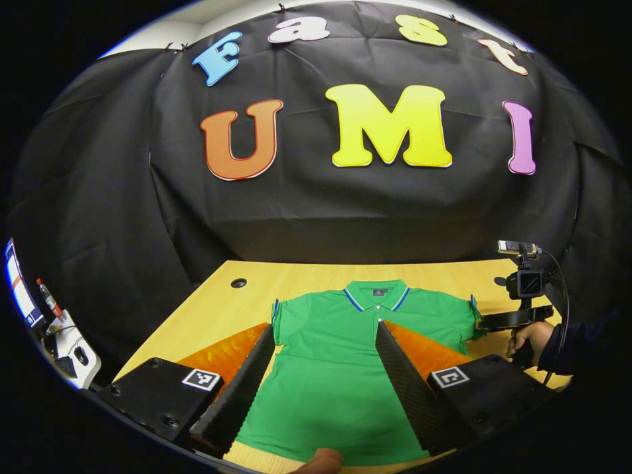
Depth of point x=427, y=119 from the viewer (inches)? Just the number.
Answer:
17.7
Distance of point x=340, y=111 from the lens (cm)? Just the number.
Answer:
50.2
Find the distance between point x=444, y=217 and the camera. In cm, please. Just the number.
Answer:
54.1
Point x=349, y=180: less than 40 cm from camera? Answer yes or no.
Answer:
no
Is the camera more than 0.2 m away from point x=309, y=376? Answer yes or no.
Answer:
yes
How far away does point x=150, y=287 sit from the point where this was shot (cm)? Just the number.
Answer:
63.6
